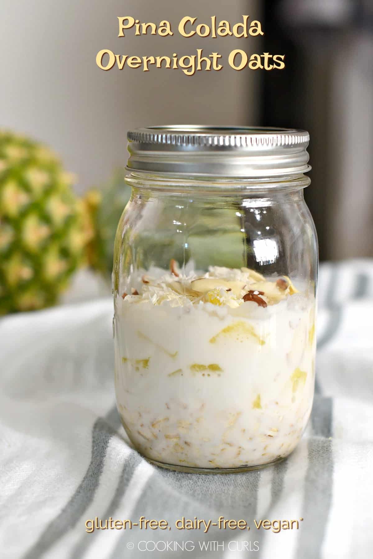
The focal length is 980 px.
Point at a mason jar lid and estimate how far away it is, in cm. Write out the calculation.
Pixel: (218, 150)
Edge pixels: (128, 149), (307, 152)
Size in pixels = sqrt((307 - 128)^2 + (152 - 149)^2) = 179 px
True size: about 6.8 cm
Depth = focal length * true size / size in pixels = 980 * 6.8 / 179 = 37.2 cm
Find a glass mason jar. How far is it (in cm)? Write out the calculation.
Pixel: (216, 297)
Edge pixels: (214, 470), (219, 129)
Size in pixels = sqrt((219 - 214)^2 + (470 - 129)^2) = 341 px
True size: about 13.3 cm
Depth = focal length * true size / size in pixels = 980 * 13.3 / 341 = 38.2 cm
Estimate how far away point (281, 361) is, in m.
0.382
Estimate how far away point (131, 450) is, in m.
0.392
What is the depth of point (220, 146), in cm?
36.2
